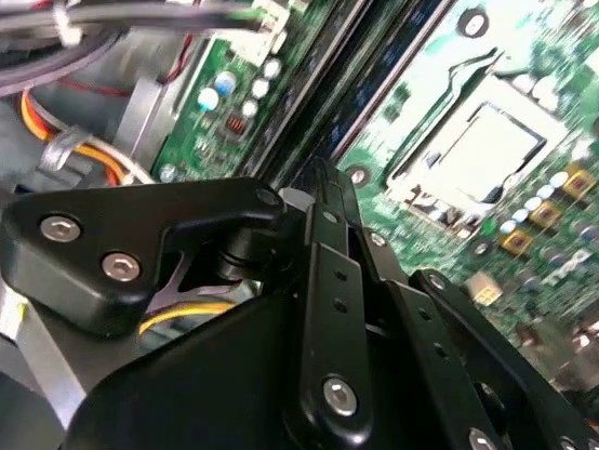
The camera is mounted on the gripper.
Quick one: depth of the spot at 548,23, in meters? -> 0.157 m.
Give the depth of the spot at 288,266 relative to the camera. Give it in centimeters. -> 11.2 cm.
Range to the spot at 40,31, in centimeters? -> 10.7 cm.
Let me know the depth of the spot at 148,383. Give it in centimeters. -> 6.1 cm.
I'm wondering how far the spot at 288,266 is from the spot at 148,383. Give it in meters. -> 0.056 m.
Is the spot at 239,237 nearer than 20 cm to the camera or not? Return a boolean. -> True
